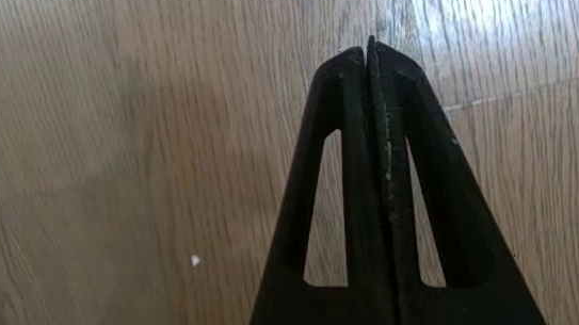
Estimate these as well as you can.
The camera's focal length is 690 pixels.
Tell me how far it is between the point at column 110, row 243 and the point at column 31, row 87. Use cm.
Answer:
14.9 centimeters.
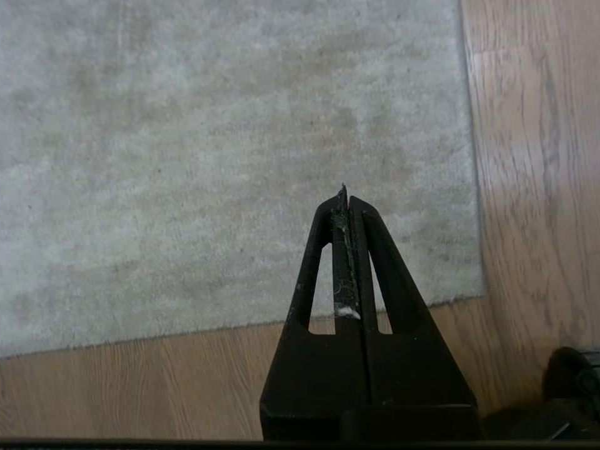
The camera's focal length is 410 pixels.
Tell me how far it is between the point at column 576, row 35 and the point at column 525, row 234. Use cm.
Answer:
27.7 centimeters.
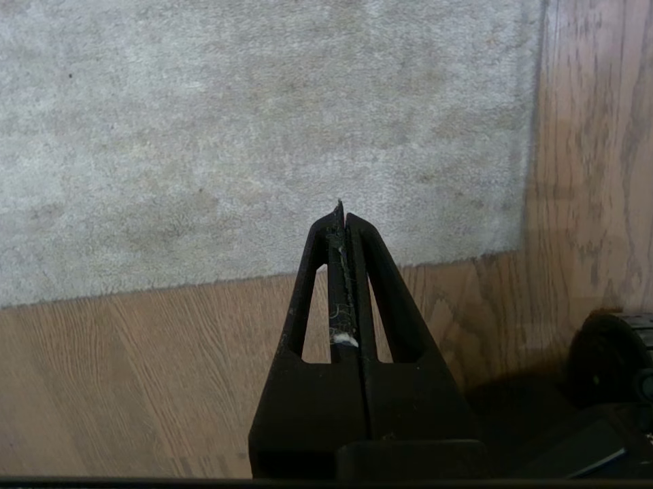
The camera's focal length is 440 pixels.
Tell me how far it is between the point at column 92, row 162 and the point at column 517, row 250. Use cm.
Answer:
47.0 centimeters.
